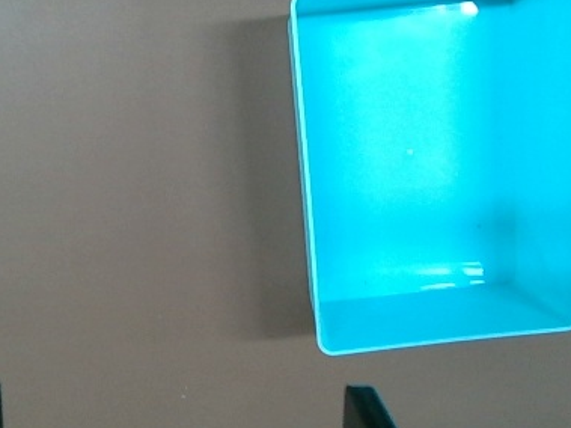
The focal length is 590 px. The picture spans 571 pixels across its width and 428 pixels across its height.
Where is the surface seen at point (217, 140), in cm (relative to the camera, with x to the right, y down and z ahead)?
(-7.0, -7.5, 59.1)

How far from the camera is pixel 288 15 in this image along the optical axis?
0.572 meters

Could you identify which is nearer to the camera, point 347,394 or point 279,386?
point 347,394

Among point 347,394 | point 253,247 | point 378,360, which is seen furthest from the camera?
point 378,360

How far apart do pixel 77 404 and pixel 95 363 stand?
0.178 ft

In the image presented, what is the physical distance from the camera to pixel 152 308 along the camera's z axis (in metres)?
0.623

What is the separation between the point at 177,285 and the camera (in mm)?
620

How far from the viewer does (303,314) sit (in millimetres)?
645

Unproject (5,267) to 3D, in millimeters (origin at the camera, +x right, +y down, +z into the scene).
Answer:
(-298, 58, 593)

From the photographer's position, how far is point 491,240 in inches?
25.61

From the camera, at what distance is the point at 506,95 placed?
613mm

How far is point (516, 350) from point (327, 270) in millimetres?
232

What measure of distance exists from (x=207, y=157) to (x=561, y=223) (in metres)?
0.345

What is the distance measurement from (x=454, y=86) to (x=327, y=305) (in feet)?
0.856

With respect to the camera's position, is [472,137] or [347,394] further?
[472,137]

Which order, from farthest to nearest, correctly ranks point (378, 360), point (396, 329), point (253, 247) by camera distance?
point (378, 360) > point (253, 247) > point (396, 329)

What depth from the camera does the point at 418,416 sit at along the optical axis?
0.688m

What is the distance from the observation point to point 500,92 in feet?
2.014

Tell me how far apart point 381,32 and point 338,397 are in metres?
0.396

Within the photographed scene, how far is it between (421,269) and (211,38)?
328 mm

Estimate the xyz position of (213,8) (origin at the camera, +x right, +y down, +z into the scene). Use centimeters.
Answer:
(-7.1, -20.3, 56.2)

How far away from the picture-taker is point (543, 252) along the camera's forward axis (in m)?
0.610

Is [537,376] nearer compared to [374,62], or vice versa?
[374,62]
